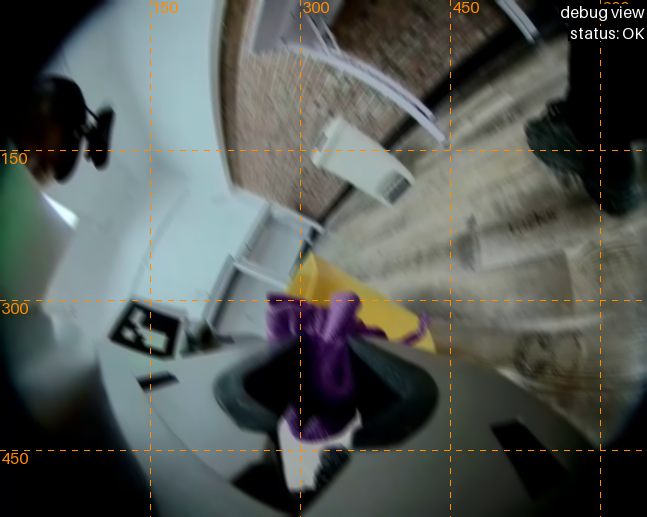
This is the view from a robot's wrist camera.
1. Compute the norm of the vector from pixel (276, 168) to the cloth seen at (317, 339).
5.7ft.
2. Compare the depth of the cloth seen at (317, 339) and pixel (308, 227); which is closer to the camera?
The cloth seen at (317, 339).
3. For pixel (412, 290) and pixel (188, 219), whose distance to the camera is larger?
Pixel (188, 219).
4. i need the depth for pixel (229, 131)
3.5ft.
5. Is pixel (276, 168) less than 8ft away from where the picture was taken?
Yep.
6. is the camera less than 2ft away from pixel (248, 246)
Nope.
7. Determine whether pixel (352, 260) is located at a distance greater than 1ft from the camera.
Yep.
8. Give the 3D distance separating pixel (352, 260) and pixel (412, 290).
1.4ft.
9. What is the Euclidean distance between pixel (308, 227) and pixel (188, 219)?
5.6ft.
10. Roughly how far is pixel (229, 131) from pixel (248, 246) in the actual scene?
3.9ft.
